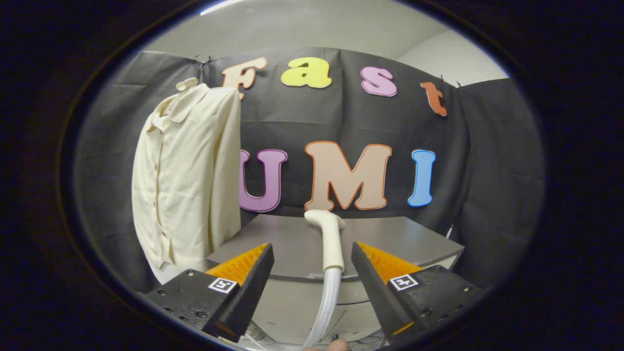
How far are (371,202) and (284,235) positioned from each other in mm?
429

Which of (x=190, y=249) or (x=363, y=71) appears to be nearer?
(x=190, y=249)

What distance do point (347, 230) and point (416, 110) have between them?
29.03 inches

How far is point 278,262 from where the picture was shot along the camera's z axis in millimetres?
233

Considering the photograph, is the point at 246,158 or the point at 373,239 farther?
the point at 246,158

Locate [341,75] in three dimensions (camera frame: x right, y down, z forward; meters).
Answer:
(0.121, -0.572, 0.580)

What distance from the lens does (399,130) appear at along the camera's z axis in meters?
0.62

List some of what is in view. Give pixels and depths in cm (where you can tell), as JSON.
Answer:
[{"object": "grey table", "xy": [292, 246], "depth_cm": 30.0}, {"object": "shirt", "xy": [187, 180], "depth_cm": 23.7}, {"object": "see-through hose", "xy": [324, 307]}, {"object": "steamer handle", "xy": [330, 239], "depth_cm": 27.5}]

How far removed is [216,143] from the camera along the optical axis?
268mm

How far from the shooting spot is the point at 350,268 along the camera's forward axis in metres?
0.22

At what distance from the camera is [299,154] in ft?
2.03

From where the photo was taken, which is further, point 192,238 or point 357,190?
point 357,190

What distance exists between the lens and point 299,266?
0.736ft

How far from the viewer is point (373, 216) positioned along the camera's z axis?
65.6 cm

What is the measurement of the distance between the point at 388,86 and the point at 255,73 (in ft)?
2.17

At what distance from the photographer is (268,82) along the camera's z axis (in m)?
0.57

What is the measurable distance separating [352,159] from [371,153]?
0.288 feet

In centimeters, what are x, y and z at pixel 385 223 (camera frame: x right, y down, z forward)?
(22.0, 15.0, 45.2)
